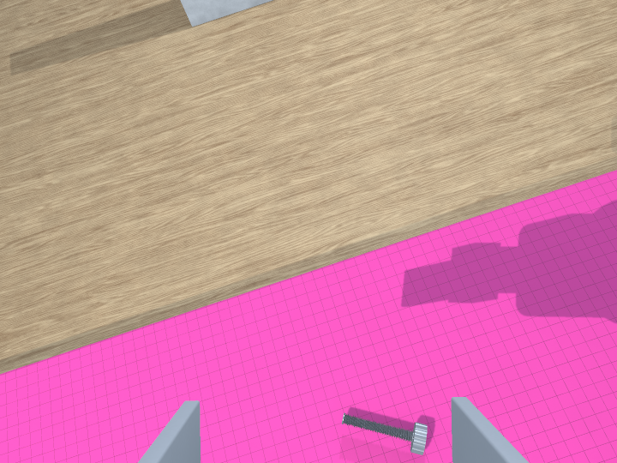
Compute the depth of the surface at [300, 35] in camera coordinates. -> It's about 1.6 meters away.
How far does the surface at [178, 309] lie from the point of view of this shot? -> Roughly 1.3 meters.
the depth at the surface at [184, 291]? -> Roughly 1.3 meters.
